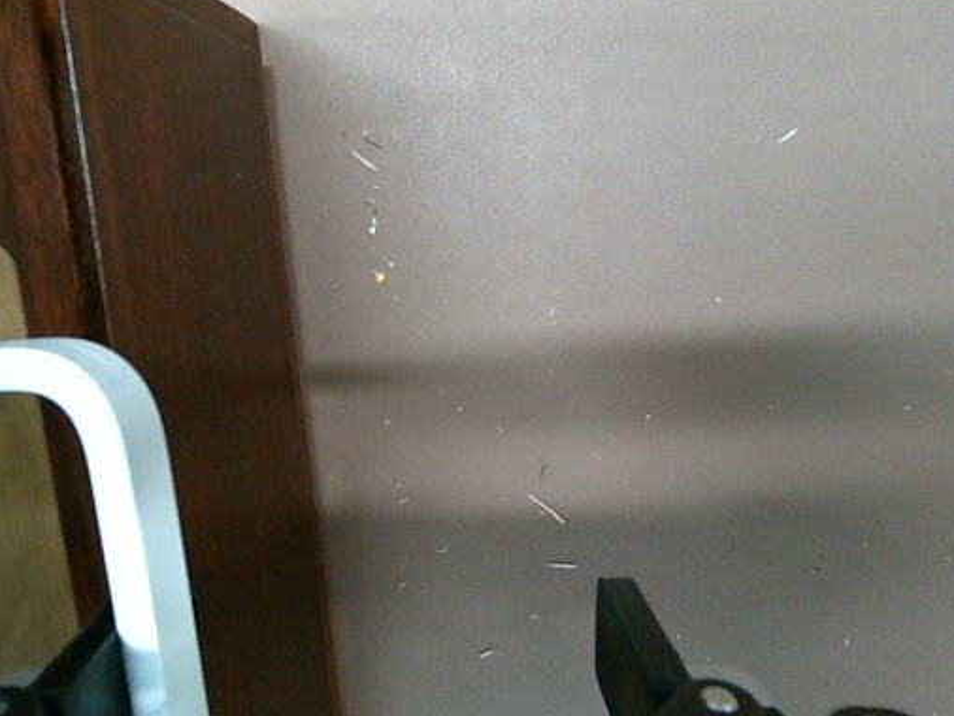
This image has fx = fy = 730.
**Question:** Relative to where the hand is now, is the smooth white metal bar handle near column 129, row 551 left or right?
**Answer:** left

